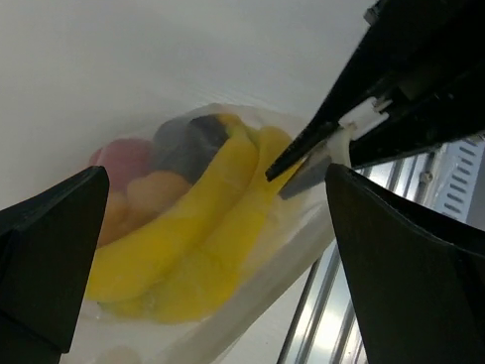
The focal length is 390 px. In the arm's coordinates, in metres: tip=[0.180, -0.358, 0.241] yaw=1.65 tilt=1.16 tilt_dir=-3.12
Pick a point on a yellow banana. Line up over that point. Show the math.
Yellow banana: pixel (188, 235)
Spot straight below the gripper: (202, 197)
Error right in the image ≈ -0.007 m
Error up in the image ≈ -0.022 m
Image right, in the arm's axes = (cos(yaw), sin(yaw)) = (cos(1.65), sin(1.65)) = (-0.079, 0.997)
Image up, in the arm's axes = (-sin(yaw), cos(yaw)) = (-0.997, -0.079)
Move = error right * image right + error up * image up = -0.007 * (-0.079, 0.997) + (-0.022) * (-0.997, -0.079) = (0.022, -0.005) m
Target = tip + move = (0.180, -0.358) + (0.022, -0.005) = (0.202, -0.363) m
Length of the move = sqrt(0.022^2 + (-0.005)^2) = 0.023 m
Lined up before the move (within 0.02 m)? 0.023 >= 0.02, so no
